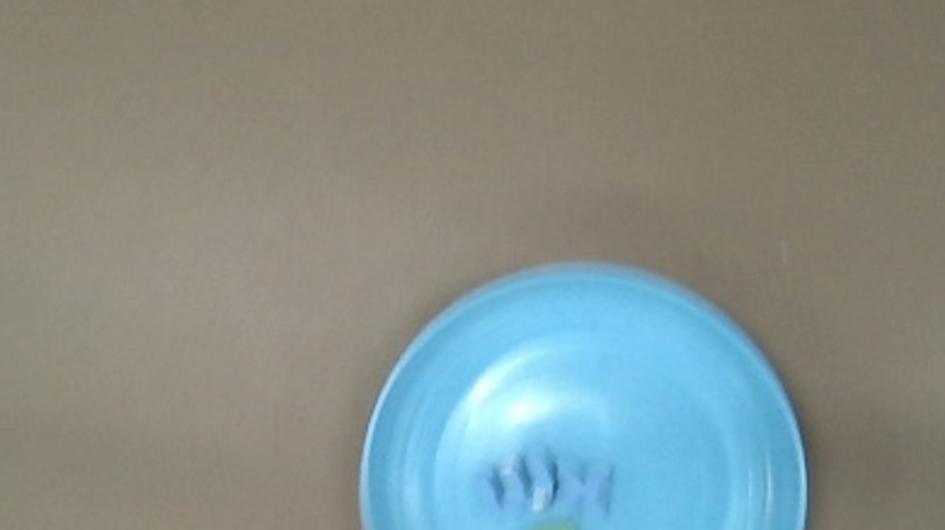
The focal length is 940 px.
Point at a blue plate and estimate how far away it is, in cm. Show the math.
Position in the image: (582, 470)
Edges: (362, 490), (805, 490)
Size in pixels = 805 - 362 = 443 px
Actual size ≈ 20.0 cm
Depth = focal length · actual size / size in pixels = 940 · 20.0 / 443 = 42.4 cm
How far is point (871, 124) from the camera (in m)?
0.421
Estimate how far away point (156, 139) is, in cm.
48.0
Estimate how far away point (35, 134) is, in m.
0.492
